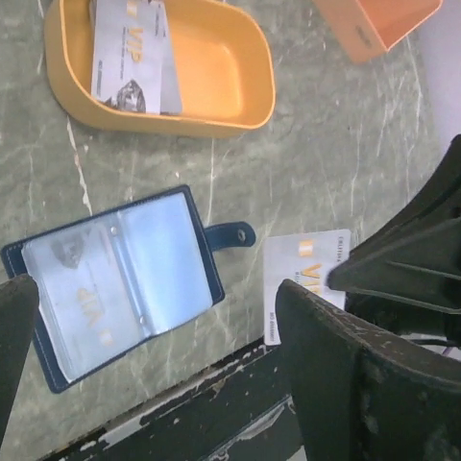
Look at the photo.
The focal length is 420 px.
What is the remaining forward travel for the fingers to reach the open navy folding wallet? approximately 8.1 centimeters
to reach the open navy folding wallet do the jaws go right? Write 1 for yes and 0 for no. 0
